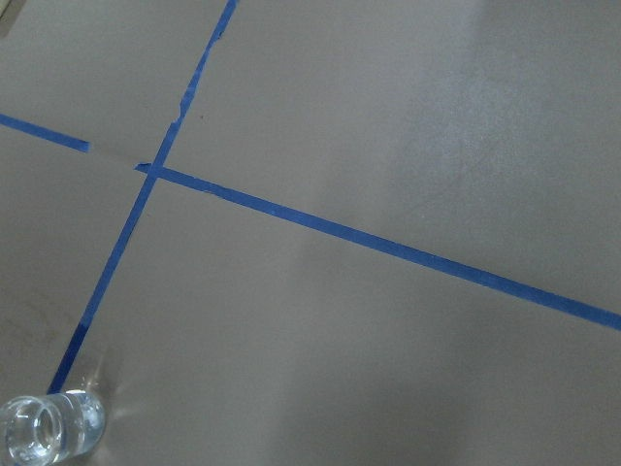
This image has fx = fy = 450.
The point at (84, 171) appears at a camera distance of 39.6 centimetres.
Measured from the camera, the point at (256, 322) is 34.0 centimetres away.
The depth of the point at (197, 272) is 35.7 centimetres.
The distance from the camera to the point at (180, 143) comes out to 38.6 centimetres.
